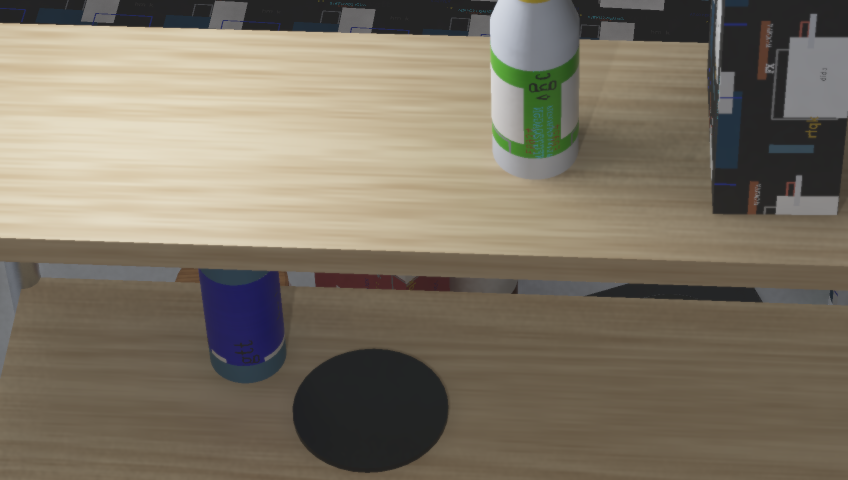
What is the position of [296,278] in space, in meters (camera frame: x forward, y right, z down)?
(1.980, -0.088, 0.027)

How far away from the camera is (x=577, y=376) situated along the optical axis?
1.62 meters

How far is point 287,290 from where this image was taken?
65.90 inches

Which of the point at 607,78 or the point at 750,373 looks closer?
the point at 607,78

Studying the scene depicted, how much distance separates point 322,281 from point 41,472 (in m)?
0.31

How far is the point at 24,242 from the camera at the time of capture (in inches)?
56.36

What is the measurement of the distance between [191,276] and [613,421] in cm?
36.6

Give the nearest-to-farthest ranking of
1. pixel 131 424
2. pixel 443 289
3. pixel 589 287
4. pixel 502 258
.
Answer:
pixel 502 258
pixel 131 424
pixel 443 289
pixel 589 287

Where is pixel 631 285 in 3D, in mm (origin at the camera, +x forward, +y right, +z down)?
(1954, 142, 31)

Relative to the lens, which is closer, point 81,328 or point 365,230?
point 365,230

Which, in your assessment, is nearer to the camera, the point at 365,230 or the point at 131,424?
the point at 365,230

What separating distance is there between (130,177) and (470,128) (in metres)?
0.18

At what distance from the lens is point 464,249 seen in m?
1.41

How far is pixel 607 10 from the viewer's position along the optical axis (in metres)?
3.47

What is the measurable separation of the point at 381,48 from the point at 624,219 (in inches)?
7.02

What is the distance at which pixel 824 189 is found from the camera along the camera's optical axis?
1.41 m

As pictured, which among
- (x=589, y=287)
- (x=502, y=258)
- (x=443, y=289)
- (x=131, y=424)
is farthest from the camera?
(x=589, y=287)

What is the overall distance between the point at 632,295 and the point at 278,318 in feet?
1.34

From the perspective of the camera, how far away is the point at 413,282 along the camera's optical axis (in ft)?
5.82

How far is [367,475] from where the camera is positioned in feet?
5.17

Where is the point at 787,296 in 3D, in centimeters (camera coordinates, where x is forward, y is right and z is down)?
(195.4, 24.8, 3.9)

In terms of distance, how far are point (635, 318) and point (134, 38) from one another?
339mm

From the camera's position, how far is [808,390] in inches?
63.33
